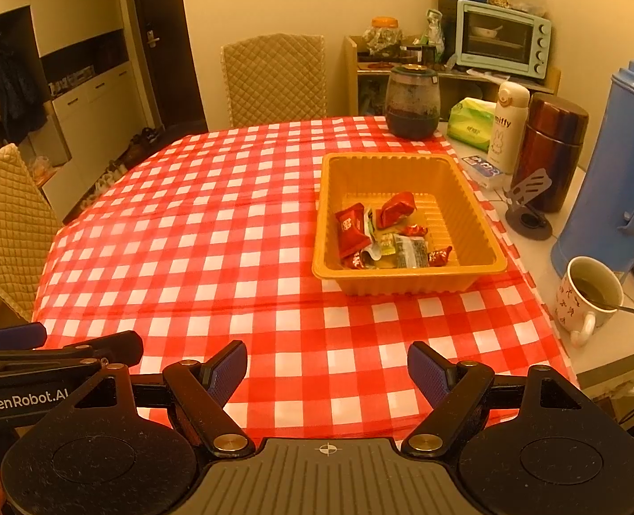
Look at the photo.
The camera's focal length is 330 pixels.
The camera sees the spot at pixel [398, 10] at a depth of 117.4 centimeters.
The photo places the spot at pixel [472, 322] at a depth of 34.9 centimeters.
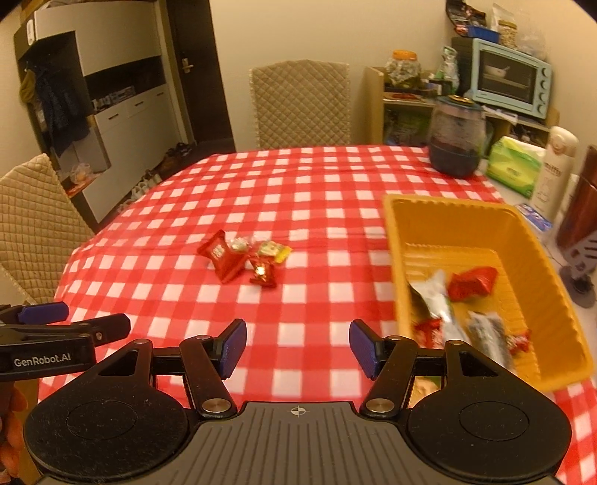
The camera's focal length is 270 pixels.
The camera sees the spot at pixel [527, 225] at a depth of 28.2 centimeters.
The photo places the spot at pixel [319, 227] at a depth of 41.2 centimeters.
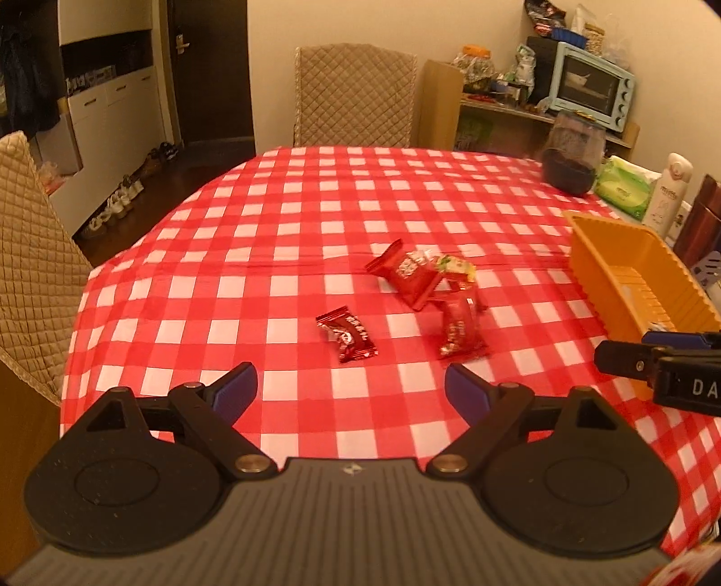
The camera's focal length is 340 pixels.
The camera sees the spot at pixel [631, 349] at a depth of 13.4 centimeters.
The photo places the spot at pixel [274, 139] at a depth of 135.3 centimeters.
